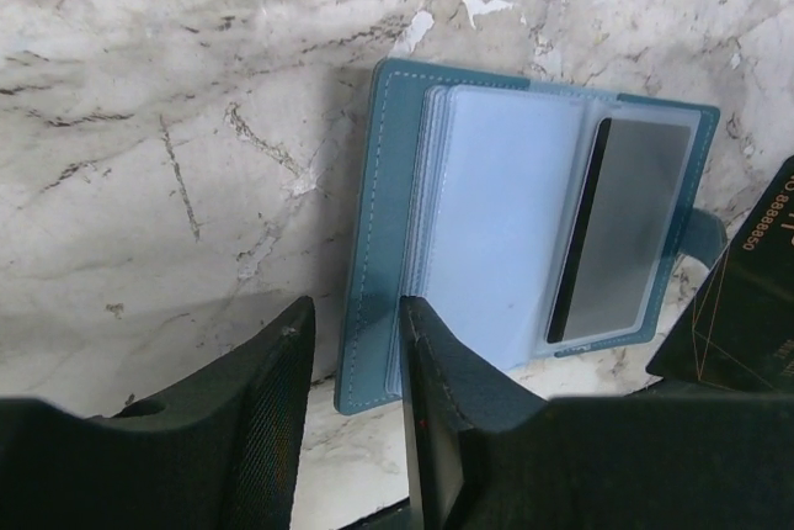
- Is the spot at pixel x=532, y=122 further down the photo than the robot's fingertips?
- No.
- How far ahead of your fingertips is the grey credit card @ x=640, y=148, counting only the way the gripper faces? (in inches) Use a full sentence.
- The approach depth from the fingertips to the grey credit card @ x=640, y=148 is about 2.6 in.
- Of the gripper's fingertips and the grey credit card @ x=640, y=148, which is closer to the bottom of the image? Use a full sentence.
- The gripper's fingertips are closer to the bottom edge than the grey credit card @ x=640, y=148.
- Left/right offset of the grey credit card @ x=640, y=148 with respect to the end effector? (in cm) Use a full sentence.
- Seen from the wrist camera, the grey credit card @ x=640, y=148 is offset from the fingertips by 10.0 cm right.
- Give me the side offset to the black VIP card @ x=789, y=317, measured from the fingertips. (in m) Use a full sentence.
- Lining my fingers up with the black VIP card @ x=789, y=317 takes a sideways move of 0.128 m right.
